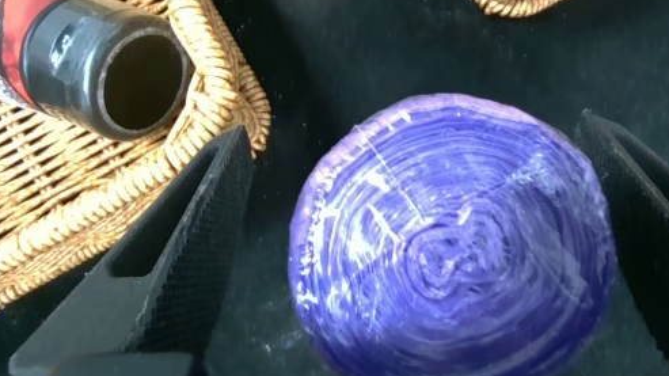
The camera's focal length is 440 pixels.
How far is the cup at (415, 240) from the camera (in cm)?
8.6
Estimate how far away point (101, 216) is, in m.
0.127
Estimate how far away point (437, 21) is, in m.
0.204
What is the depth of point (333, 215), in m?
0.085
